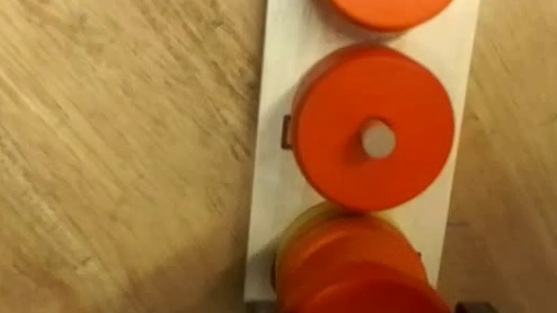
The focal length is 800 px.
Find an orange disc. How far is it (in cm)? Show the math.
Pixel: (370, 116)
Endpoints: (297, 93), (444, 166)
Size in pixels = √((444 - 297)² + (166 - 93)²) = 164 px
Real size ≈ 3.8 cm
Distance from the camera = focal length × real size / size in pixels = 800 × 3.8 / 164 = 18.5 cm
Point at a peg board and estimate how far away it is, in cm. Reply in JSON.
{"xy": [306, 32], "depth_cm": 20.5}
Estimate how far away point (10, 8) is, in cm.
21.6
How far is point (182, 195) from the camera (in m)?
0.229
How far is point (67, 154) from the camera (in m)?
0.227
